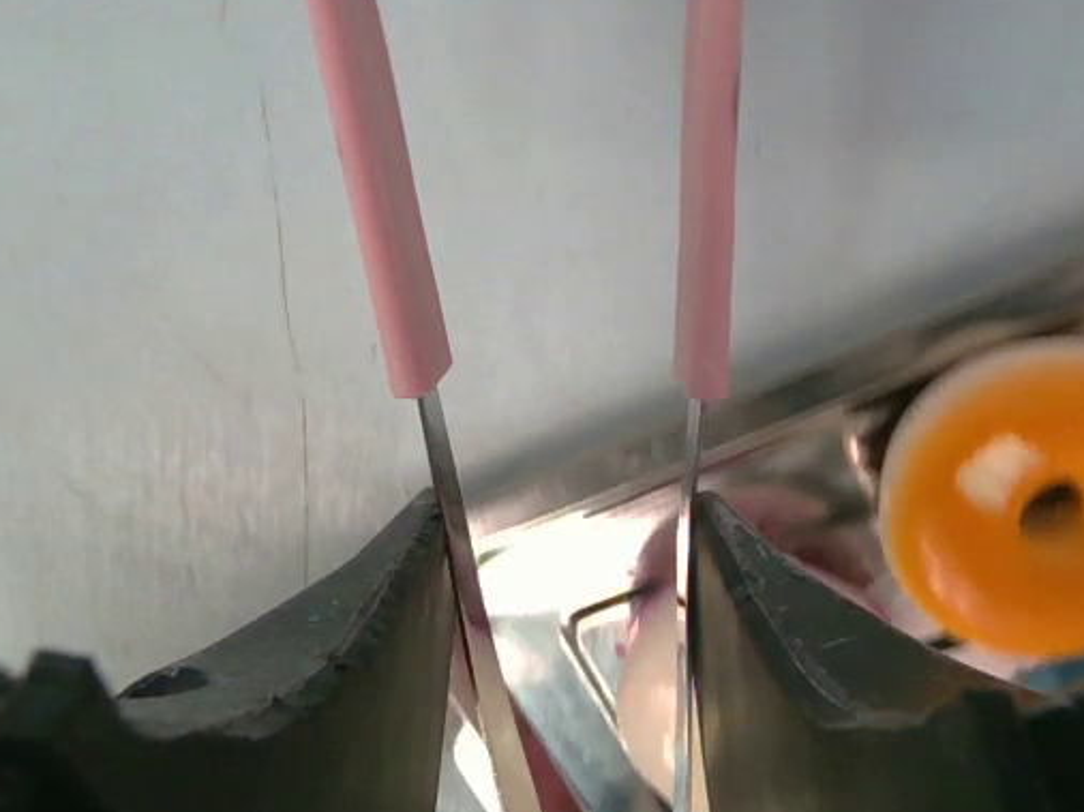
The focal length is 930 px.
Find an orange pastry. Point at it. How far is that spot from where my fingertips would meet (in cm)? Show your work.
Where the fingertips would meet: at (568, 511), depth ≈ 14.9 cm
Orange pastry: at (1055, 472), depth ≈ 18.1 cm
Ahead = object depth − fingertip depth = 18.1 − 14.9 = 3.2 cm
Right of the fingertips ≈ 9.6 cm
Down from the fingertips ≈ -0.4 cm
Straight-line distance = √(ahead² + right² + down²) = √(3.2² + 9.6² + (-0.4)²) = 10.1 cm
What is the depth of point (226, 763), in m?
0.044
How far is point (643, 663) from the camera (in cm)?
21.3
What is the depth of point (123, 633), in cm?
26.3
